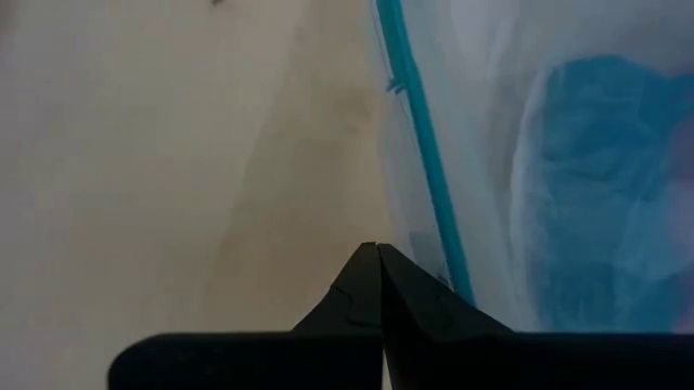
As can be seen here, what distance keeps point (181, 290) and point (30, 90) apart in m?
0.097

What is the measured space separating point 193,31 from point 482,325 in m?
0.156

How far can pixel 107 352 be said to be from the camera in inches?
5.23

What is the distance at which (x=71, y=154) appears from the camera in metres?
0.135

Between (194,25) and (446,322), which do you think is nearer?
(446,322)

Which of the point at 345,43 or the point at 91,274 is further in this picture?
the point at 345,43

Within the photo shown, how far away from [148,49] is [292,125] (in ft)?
0.217

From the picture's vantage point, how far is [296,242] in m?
0.150

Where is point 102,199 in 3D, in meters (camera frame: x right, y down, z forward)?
(-0.097, 0.001, 0.136)

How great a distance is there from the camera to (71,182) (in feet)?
0.441

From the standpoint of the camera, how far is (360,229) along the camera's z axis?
153mm

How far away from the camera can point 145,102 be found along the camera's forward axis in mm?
142

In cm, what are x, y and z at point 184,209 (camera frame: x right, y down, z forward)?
(-6.7, 0.5, 14.2)

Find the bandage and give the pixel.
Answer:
(602, 195)

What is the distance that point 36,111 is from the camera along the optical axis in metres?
0.134

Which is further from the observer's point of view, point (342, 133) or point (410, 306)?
point (342, 133)

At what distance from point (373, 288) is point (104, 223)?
0.118 m

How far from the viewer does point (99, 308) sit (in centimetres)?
13.3
